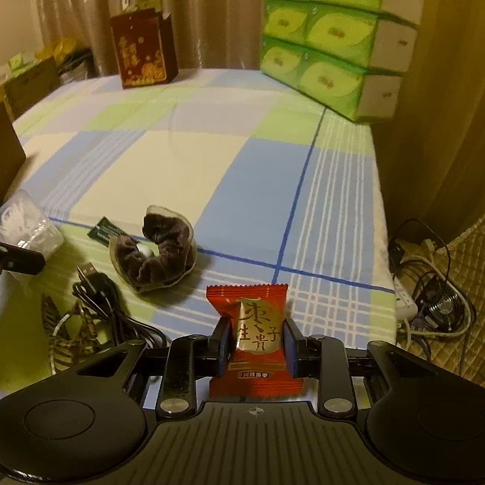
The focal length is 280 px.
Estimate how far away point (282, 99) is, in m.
0.386
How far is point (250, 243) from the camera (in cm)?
22.2
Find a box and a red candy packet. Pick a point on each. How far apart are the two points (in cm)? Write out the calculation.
Box: pixel (143, 36), depth ≈ 35.1 cm
Red candy packet: pixel (257, 372), depth ≈ 11.9 cm
Difference across the image ≈ 49.1 cm
Depth difference = 35.1 − 11.9 = 23.2 cm
Straight-line distance = √(difference across the image² + depth difference²) = √(49.1² + 23.2²) = 54.3 cm
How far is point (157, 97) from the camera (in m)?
0.406
